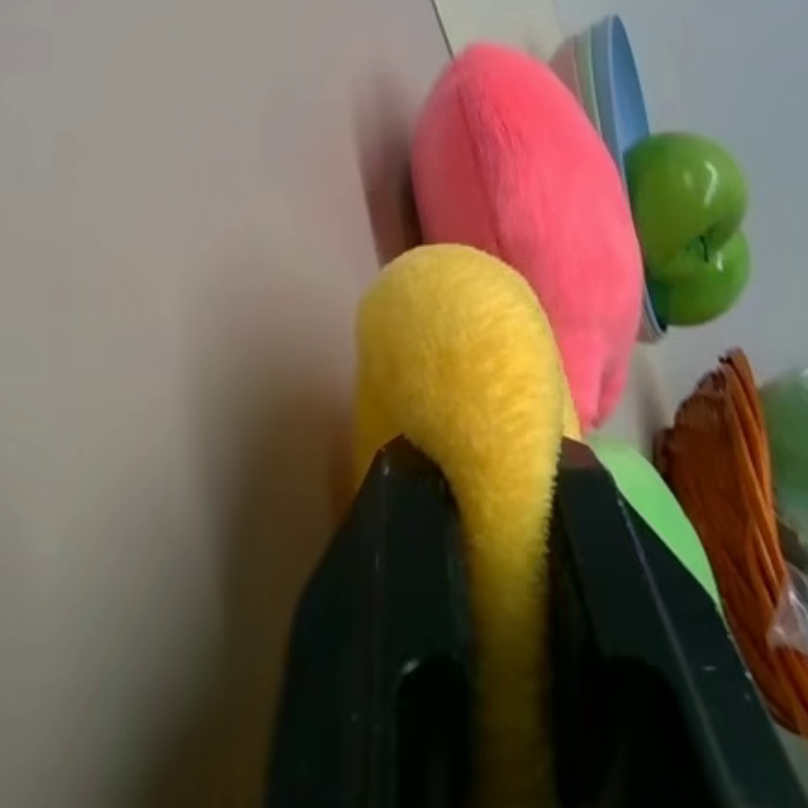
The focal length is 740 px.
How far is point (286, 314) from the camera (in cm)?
11.8
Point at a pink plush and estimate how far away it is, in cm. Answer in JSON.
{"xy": [516, 180], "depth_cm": 15.8}
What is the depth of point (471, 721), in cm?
6.2
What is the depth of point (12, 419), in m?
0.072
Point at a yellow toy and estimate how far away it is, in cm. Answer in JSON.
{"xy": [458, 356], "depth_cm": 7.8}
